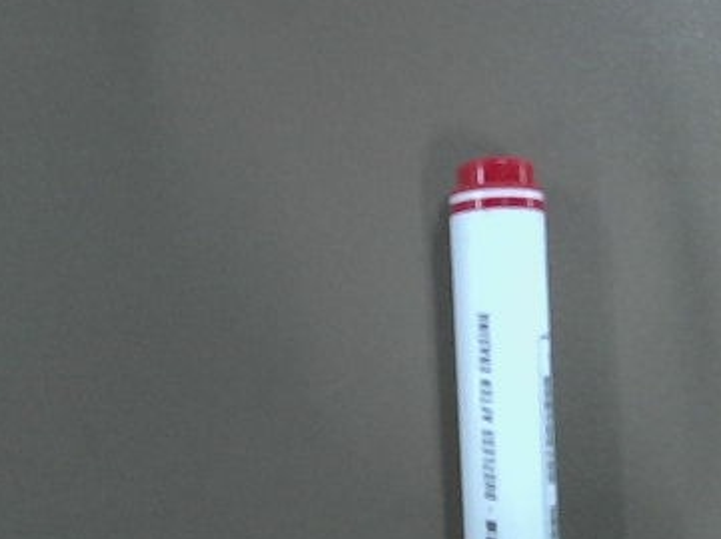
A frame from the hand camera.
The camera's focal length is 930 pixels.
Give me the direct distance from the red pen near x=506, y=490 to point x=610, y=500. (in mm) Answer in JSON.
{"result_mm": 24}
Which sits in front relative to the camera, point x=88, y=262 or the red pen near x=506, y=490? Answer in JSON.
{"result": "red pen near x=506, y=490"}
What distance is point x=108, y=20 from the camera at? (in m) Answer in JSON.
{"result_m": 0.173}
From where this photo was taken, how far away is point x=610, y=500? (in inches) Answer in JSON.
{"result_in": 6.1}
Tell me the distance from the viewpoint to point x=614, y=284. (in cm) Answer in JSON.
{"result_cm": 15.8}
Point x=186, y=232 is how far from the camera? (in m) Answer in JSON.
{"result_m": 0.168}
